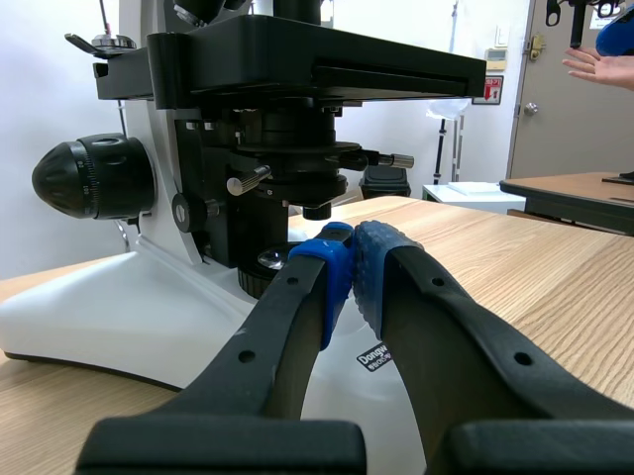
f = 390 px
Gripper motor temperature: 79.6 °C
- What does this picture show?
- A robot gripper with blue-tipped fingers is held close to a white and black microscope on a wooden table.
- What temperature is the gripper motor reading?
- The gripper motor is reading 79.6 °C.
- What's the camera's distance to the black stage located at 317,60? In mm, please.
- about 116 millimetres
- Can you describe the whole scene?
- A microscope with a white base and a black stage stands on a light wood-grain table, with a black gripper with blue fingertips in front of it. Behind it is a room with white walls, a grey door and another table. At the upper right, a person's open hand is partly in view near some black and blue equipment.
